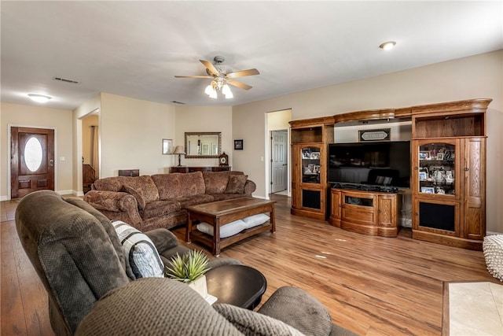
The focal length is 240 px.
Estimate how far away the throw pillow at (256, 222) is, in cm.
354.1
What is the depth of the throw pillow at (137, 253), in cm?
119.9
